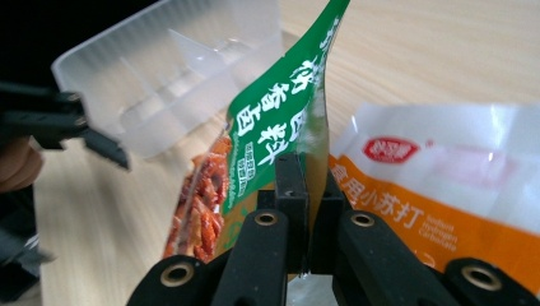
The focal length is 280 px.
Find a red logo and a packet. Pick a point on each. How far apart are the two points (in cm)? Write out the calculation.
Red logo: at (390, 149), depth ≈ 20.1 cm
Packet: at (436, 165), depth ≈ 16.8 cm
Gap across the image ≈ 1.7 cm
Depth gap = 20.1 - 16.8 = 3.3 cm
Straight-line distance = √(gap across the image² + depth gap²) = √(1.7² + 3.3²) = 3.7 cm
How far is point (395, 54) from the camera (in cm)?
32.2
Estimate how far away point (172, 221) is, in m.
0.24
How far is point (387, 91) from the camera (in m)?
0.29
